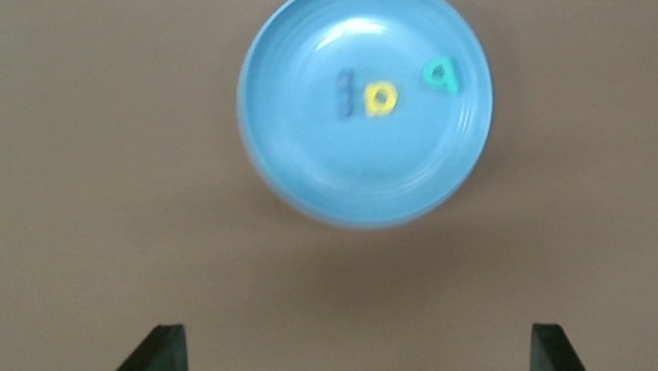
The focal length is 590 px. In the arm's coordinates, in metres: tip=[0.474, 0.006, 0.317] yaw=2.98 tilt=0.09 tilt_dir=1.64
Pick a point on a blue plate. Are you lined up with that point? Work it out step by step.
Blue plate: pixel (303, 156)
Spot straight below the gripper: (377, 123)
Offset right in the image ≈ -0.062 m
Offset up in the image ≈ -0.025 m
Image right, in the arm's axes = (cos(yaw), sin(yaw)) = (cos(2.98), sin(2.98)) = (-0.987, 0.161)
Image up, in the arm's axes = (-sin(yaw), cos(yaw)) = (-0.161, -0.987)
Move = offset right × image right + offset up × image up = -0.062 × (-0.987, 0.161) + (-0.025) × (-0.161, -0.987) = (0.065, 0.015) m
Goal = tip + move = (0.474, 0.006) + (0.065, 0.015) = (0.539, 0.021) m
Distance to move = √(0.065² + 0.015²) = 0.067 m
Lined up (within 0.02 m)? 0.067 ≥ 0.02, so no
